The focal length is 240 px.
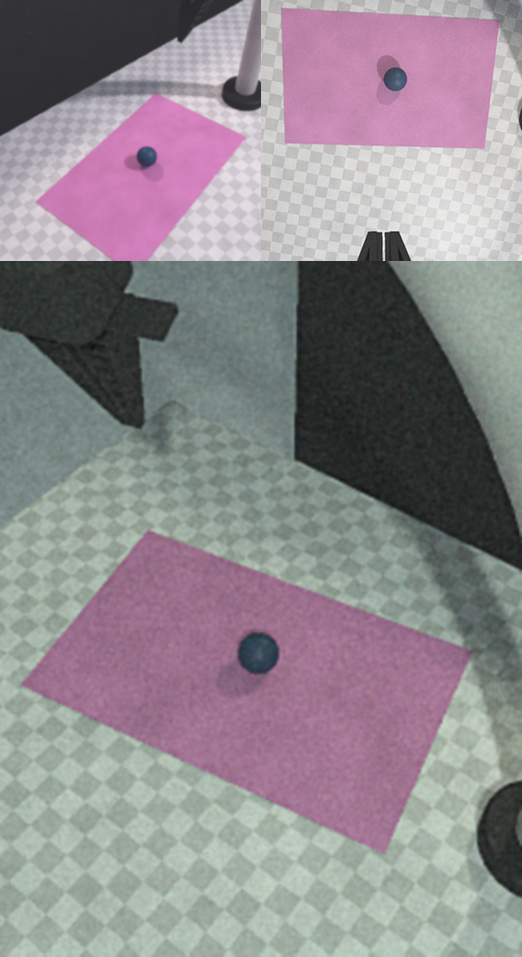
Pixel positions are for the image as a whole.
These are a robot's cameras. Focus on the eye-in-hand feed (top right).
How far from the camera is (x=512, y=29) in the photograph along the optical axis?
40.3cm

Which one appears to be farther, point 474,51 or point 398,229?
point 398,229

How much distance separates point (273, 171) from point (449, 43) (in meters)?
0.360

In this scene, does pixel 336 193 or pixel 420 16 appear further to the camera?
pixel 336 193

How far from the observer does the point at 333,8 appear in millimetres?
371

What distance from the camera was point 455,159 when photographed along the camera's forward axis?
0.433 m

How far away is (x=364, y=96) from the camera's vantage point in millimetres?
397

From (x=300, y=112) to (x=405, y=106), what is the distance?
173mm

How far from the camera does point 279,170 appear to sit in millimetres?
406

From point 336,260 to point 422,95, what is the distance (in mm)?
337

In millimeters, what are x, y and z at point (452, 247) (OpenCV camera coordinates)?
(114, 219, 463)

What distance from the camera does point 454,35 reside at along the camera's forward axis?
0.394 meters

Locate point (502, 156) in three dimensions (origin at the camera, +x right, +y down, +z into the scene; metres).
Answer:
(0.195, 0.046, 0.440)

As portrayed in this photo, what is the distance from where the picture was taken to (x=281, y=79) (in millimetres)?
381

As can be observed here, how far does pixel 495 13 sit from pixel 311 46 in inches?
11.61

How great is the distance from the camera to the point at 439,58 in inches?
15.66
